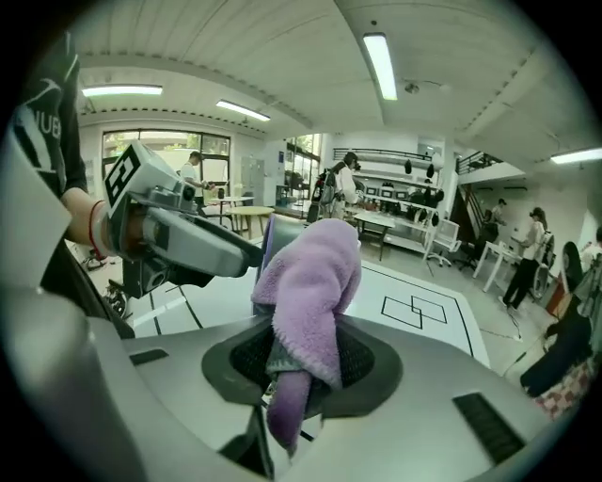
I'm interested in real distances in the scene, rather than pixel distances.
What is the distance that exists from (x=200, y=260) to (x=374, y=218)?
2.568m

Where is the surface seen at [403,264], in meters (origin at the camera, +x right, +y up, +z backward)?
(1.819, -0.392, -2.239)

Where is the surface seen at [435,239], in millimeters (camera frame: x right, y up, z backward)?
(2665, 56, -2236)

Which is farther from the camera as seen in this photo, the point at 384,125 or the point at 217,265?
the point at 384,125

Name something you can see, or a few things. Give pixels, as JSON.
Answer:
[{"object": "cloth", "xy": [310, 283]}]

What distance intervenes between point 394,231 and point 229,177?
17.684 ft

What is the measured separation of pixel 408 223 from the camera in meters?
2.321

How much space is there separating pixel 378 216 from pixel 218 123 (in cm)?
484.1

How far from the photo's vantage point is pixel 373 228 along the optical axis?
8.920ft

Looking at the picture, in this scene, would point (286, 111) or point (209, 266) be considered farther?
point (286, 111)

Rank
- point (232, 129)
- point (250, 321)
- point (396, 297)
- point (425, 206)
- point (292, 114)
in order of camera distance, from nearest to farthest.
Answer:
point (250, 321), point (396, 297), point (425, 206), point (292, 114), point (232, 129)

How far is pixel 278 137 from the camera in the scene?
4132 millimetres

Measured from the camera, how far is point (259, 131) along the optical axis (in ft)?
13.285

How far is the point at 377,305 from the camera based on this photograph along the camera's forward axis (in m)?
0.295

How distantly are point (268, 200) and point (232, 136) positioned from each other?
247.2cm

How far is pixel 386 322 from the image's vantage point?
0.815ft

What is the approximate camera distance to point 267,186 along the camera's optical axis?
483.0cm

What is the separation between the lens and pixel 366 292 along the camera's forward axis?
0.340 m
